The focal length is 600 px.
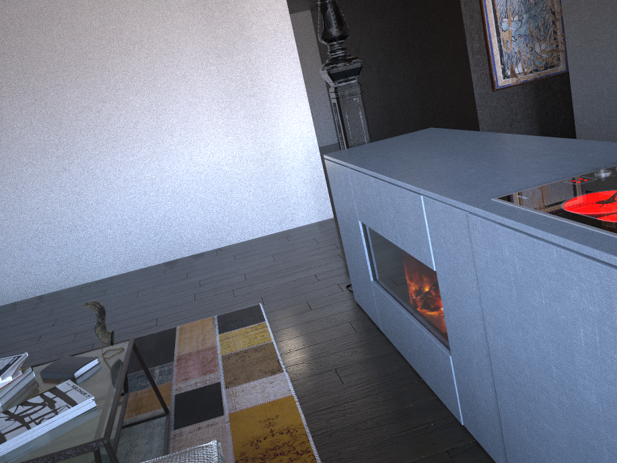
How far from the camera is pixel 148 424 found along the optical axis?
2.49 metres

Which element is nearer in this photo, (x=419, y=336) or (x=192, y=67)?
(x=419, y=336)

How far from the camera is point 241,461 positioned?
6.87 ft

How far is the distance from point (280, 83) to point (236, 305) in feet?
7.27

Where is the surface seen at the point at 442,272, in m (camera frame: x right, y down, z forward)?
(0.41, 0.12, 1.82)

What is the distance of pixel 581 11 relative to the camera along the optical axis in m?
4.38

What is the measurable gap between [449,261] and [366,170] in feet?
2.39

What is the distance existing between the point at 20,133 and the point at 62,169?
0.42 metres

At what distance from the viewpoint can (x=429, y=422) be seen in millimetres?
2092

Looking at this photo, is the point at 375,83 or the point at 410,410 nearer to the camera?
the point at 410,410

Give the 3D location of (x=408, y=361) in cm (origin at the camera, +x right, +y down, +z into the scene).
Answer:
(42, 54, 250)

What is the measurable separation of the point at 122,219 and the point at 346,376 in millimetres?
3156

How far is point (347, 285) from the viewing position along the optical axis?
359 cm

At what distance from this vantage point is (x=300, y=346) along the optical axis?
115 inches

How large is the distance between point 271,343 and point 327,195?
2543mm

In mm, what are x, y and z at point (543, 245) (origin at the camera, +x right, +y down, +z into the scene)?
(467, 29, 1192)

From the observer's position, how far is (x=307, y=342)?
2955 mm

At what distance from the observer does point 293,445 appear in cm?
212

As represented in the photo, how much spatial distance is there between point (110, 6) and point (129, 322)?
257cm

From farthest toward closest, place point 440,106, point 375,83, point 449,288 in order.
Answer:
point 375,83
point 440,106
point 449,288

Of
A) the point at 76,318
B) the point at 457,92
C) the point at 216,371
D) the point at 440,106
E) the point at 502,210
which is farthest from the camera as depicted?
the point at 440,106

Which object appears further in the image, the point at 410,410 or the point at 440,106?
the point at 440,106

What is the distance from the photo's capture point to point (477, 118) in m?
5.50
